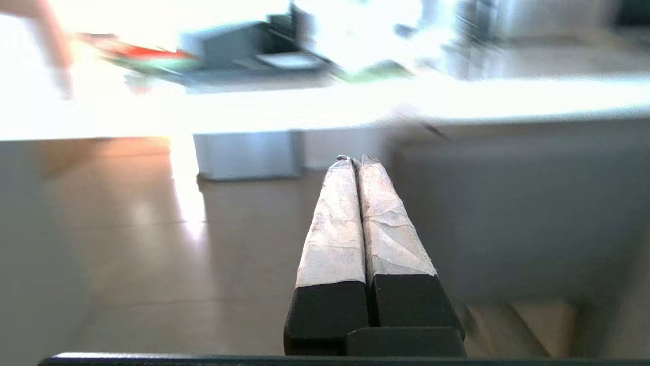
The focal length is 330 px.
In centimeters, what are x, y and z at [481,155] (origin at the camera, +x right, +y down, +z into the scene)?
(18.3, -4.0, 39.1)

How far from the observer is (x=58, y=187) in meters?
2.225

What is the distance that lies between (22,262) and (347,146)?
176.8 centimetres

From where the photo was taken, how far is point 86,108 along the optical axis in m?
0.359

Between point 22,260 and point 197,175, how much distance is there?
4.638 ft

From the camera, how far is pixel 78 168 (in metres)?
2.541

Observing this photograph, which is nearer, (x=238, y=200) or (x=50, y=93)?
(x=50, y=93)

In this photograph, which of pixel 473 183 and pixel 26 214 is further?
pixel 26 214

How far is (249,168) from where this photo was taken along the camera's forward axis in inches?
87.65

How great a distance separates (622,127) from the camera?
400 millimetres

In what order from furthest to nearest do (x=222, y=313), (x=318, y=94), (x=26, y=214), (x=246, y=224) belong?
(x=246, y=224) → (x=222, y=313) → (x=26, y=214) → (x=318, y=94)

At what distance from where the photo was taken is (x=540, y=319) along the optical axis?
92.7cm

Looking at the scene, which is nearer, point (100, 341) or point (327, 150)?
point (100, 341)

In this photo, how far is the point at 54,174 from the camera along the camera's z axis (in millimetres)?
2459

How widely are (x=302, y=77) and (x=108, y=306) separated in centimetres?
125.9

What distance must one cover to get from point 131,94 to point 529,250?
54.1 centimetres

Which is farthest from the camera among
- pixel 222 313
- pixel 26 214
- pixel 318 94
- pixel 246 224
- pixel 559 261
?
pixel 246 224

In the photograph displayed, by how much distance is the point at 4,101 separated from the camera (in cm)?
35.8

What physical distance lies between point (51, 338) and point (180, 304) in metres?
0.381

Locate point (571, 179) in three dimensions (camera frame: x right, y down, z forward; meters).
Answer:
(0.303, -0.013, 0.409)

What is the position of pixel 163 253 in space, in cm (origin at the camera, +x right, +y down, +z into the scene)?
(-75.6, 30.0, 153.3)

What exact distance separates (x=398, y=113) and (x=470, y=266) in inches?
9.43

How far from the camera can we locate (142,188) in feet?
7.121
